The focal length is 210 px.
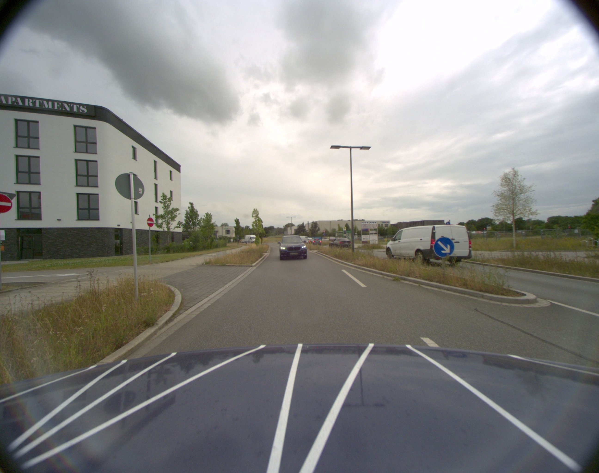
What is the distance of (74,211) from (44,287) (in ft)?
60.0

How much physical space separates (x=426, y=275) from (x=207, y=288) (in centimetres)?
716

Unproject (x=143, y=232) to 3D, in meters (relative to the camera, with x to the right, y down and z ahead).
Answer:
(-19.23, -0.78, 25.68)

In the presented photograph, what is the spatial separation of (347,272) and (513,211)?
18.1 meters

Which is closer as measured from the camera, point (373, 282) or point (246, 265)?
point (373, 282)

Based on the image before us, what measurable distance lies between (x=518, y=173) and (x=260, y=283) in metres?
22.5

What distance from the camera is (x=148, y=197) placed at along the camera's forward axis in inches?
1060

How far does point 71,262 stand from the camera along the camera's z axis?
637 inches

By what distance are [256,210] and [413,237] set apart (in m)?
24.1

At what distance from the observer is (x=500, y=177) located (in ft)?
58.8

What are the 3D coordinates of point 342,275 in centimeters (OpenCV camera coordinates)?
(166, 146, 841)

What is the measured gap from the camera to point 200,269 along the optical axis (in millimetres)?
10905

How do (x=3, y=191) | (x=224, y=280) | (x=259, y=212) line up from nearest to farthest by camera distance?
(x=224, y=280)
(x=3, y=191)
(x=259, y=212)

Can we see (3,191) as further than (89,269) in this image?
Yes

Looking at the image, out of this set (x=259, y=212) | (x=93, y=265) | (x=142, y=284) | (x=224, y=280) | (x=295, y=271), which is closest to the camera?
(x=142, y=284)

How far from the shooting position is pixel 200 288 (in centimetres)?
701

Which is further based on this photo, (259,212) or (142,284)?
(259,212)

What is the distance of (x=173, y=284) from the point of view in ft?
25.4

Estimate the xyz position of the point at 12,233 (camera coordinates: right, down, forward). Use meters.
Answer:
(-25.19, -0.43, 18.39)

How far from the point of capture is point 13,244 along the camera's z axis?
1839 cm

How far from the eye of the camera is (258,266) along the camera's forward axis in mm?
12320

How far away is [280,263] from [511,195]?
1966 centimetres

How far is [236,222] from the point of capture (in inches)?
2312
